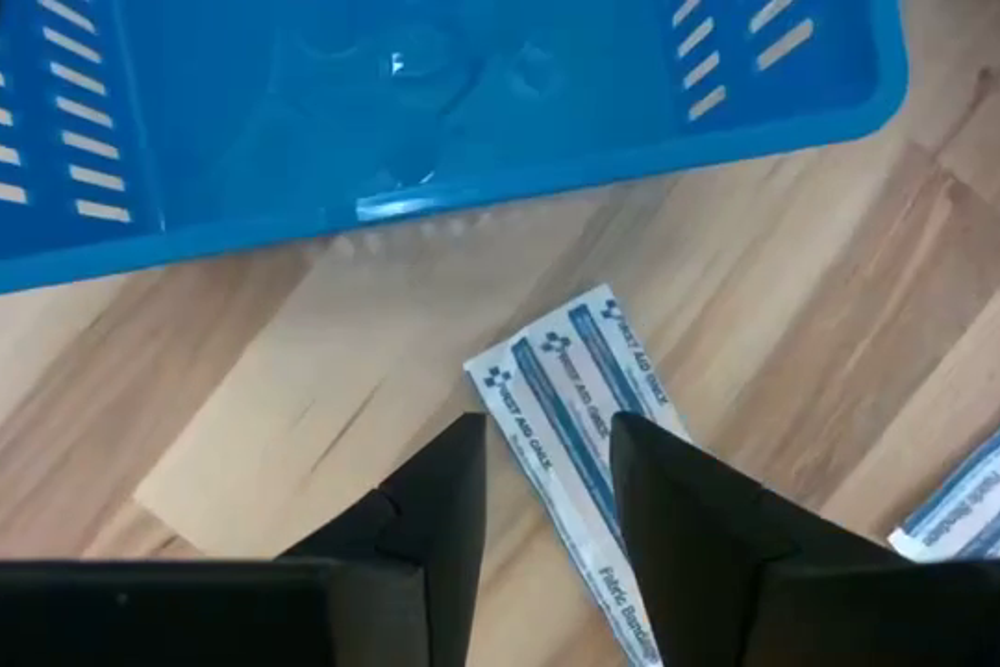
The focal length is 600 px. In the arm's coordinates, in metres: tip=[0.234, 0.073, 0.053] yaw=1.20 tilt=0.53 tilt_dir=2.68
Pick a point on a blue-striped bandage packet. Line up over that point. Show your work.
Blue-striped bandage packet: pixel (573, 378)
Going straight down, the gripper lands at: (534, 444)
Gap right in the picture ≈ 0.009 m
Gap up in the picture ≈ 0.015 m
Picture right, in the arm's axes = (cos(yaw), sin(yaw)) = (cos(1.20), sin(1.20)) = (0.362, 0.932)
Picture up, in the arm's axes = (-sin(yaw), cos(yaw)) = (-0.932, 0.362)
Move = gap right · picture right + gap up · picture up = 0.009 · (0.362, 0.932) + 0.015 · (-0.932, 0.362) = (-0.011, 0.014) m
Target = tip + move = (0.234, 0.073) + (-0.011, 0.014) = (0.223, 0.087) m
Distance to move = √((-0.011)² + 0.014²) = 0.018 m
Lined up to begin with (within 0.02 m)? 0.018 < 0.02, so yes
